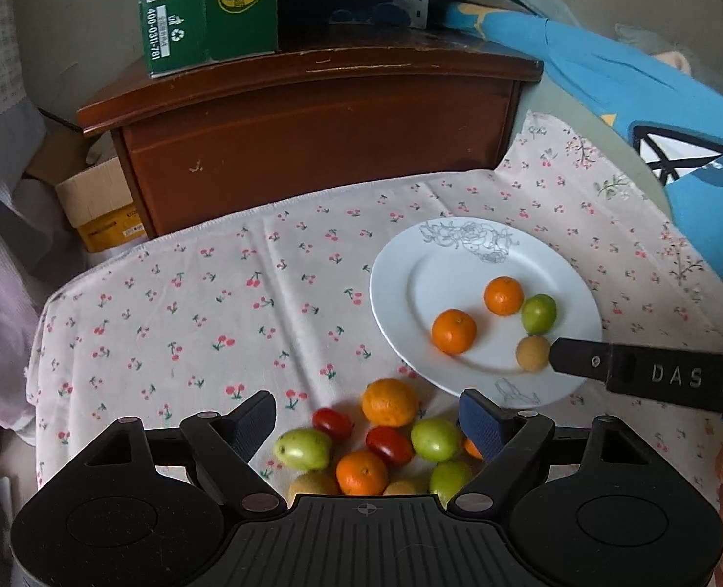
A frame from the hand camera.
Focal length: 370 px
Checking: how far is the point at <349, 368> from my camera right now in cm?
Roughly 25.6 centimeters

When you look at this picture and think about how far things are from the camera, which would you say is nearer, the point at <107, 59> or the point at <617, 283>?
The point at <617, 283>

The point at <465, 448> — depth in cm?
Roughly 20.5 centimeters

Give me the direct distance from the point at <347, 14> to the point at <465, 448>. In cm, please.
Roughly 57.7 centimeters

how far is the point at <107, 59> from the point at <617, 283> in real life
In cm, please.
Roughly 88.2 centimeters

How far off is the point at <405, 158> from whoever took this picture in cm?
Roughly 40.3 centimeters

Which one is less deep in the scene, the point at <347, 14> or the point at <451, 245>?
The point at <451, 245>

